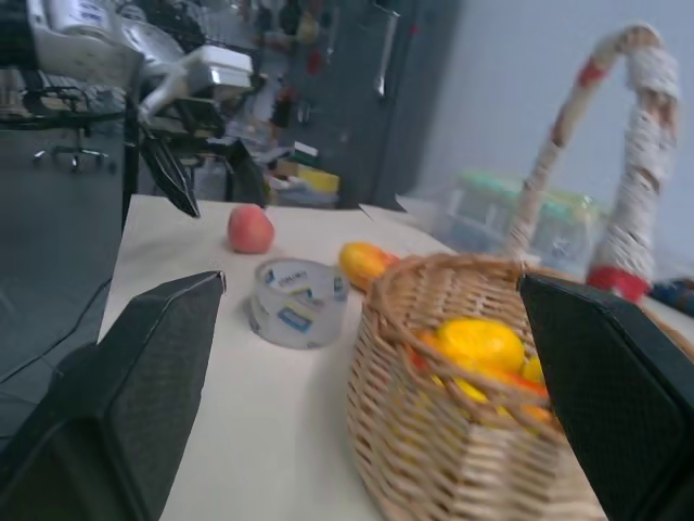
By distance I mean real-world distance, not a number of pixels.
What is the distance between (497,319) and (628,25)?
23.0 cm

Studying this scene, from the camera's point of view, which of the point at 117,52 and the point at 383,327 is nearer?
the point at 383,327

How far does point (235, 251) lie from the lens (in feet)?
1.757

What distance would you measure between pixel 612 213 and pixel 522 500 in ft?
0.431

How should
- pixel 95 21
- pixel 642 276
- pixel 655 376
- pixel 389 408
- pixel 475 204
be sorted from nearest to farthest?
pixel 655 376, pixel 642 276, pixel 389 408, pixel 95 21, pixel 475 204

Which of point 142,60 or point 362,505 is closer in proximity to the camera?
point 362,505

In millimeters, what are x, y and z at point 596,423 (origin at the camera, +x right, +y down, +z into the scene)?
(43, 28, 72)

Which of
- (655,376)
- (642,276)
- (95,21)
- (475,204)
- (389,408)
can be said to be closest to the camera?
(655,376)

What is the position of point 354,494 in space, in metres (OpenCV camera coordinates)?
(0.007, 0.133, 0.239)

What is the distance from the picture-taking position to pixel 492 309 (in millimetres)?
362

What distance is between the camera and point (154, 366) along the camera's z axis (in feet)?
0.211

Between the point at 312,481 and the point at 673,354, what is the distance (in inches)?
8.78

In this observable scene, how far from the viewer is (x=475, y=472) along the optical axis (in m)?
0.193

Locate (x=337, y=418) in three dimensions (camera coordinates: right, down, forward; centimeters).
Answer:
(-0.3, 11.1, 29.6)

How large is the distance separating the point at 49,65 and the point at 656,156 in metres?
0.400

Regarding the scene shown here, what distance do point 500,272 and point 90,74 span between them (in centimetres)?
37.0

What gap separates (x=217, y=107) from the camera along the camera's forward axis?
1.133 ft

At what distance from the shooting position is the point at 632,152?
169 mm

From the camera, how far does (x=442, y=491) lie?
201 millimetres

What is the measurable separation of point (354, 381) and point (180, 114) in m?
0.252

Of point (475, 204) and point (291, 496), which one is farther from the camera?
point (475, 204)

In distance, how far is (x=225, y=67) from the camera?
0.322 m

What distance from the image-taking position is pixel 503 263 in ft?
1.152
